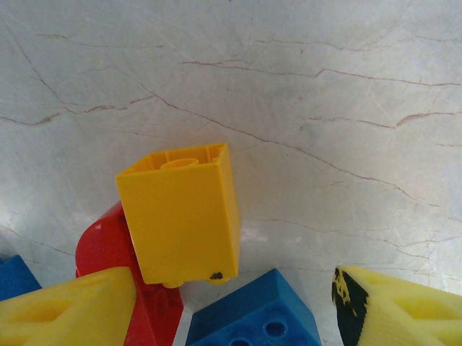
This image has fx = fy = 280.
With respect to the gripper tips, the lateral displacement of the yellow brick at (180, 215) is 0.6 in left.
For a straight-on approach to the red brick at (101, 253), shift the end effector 1.7 in left and 0.4 in up.
